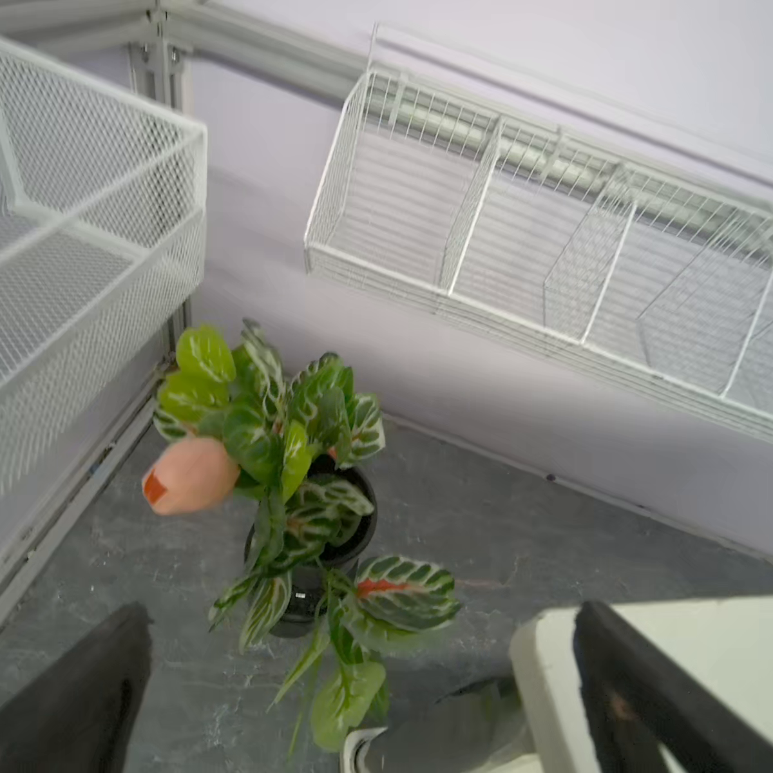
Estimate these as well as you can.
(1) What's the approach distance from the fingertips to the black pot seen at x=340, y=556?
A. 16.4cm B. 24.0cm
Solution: A
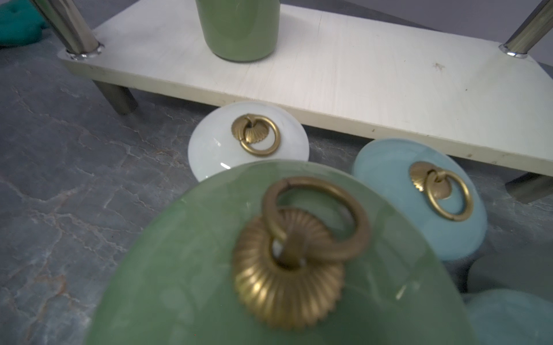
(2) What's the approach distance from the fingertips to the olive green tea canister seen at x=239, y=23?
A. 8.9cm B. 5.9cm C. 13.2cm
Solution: C
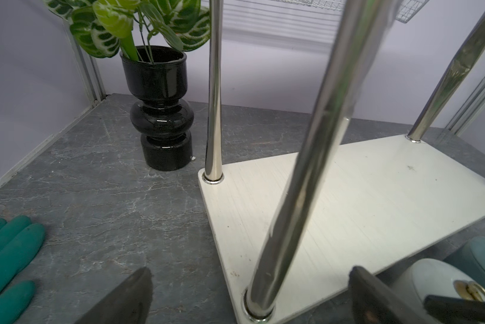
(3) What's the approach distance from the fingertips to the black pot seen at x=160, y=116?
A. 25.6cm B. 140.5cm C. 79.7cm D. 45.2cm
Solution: A
